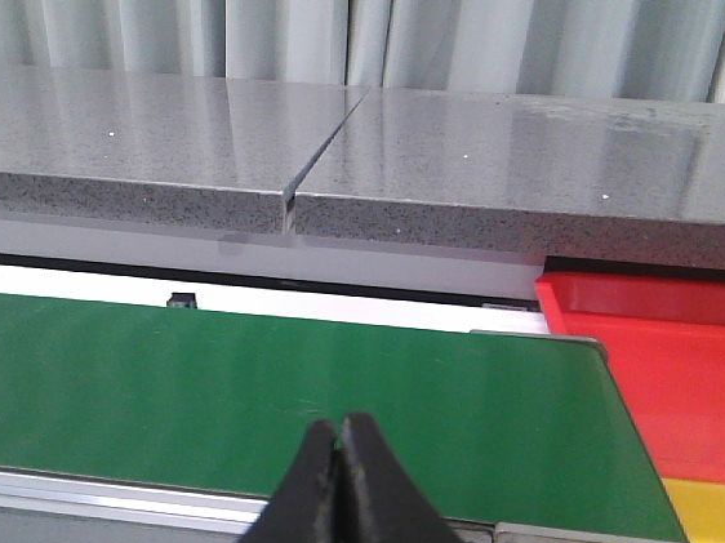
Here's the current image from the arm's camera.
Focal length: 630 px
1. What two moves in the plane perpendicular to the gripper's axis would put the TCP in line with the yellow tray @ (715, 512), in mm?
Right by 192 mm and down by 147 mm.
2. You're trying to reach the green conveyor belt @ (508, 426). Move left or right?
Right.
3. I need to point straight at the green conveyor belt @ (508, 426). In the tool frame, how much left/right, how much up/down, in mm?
Right by 81 mm and down by 94 mm.
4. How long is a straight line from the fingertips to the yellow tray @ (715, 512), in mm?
About 292 mm.
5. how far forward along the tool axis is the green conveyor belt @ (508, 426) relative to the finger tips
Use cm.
About 16.2 cm.
